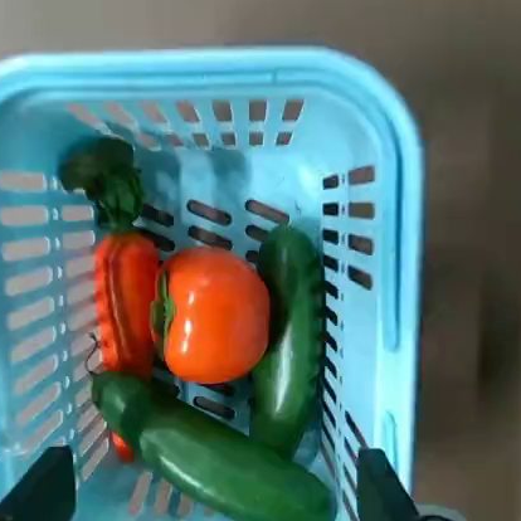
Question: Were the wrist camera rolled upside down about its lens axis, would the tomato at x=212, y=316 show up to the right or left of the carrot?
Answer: Left.

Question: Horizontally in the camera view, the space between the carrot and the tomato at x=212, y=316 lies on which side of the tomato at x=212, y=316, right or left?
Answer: Left.

